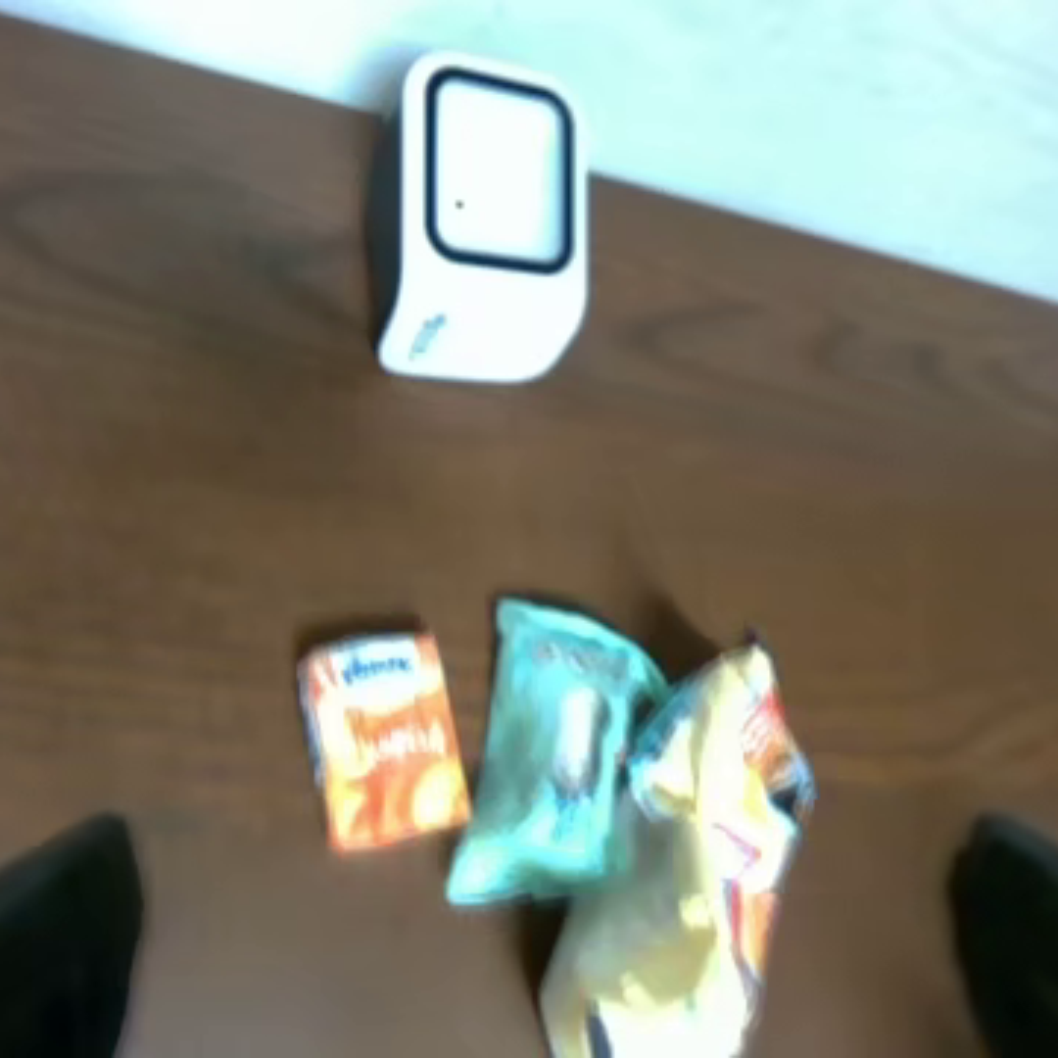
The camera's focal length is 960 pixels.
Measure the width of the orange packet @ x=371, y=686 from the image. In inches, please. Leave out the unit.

2.1

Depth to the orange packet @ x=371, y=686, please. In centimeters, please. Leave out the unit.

36.0

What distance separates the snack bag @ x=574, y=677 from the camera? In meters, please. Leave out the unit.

0.392

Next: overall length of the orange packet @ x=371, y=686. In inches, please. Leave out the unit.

3.0

